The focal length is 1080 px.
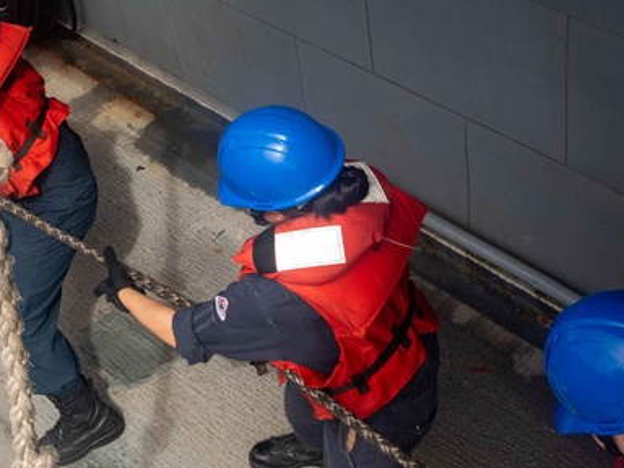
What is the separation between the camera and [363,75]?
15.1 feet

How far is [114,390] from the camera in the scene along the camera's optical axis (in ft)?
15.1

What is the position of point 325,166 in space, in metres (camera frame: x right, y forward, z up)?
(0.04, 3.06, 0.19)

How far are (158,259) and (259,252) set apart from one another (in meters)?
2.11

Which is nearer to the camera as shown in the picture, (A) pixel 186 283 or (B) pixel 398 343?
(B) pixel 398 343

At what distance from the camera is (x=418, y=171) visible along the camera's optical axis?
4784 millimetres

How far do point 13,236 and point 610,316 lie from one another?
2417 mm

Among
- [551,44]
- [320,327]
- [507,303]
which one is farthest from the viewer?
[507,303]

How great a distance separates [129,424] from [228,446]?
436 mm

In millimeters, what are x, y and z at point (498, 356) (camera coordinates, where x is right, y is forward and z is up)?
(720, 4498, -477)

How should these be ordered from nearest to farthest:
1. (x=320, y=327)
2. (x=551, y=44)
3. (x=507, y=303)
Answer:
(x=320, y=327) → (x=551, y=44) → (x=507, y=303)

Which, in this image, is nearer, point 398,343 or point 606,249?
point 398,343

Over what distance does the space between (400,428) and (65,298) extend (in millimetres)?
2111

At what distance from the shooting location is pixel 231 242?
5073 mm

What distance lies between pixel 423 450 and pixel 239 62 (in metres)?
2.10

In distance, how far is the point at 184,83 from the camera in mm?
5857

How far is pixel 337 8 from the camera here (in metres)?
4.44

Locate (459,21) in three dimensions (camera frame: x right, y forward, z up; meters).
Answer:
(0.52, 3.92, 0.76)

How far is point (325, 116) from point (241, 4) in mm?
651

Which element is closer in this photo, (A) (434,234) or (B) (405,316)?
(B) (405,316)

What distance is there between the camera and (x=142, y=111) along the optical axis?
19.2 ft

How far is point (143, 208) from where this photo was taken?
5.29 metres

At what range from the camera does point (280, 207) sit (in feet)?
10.1
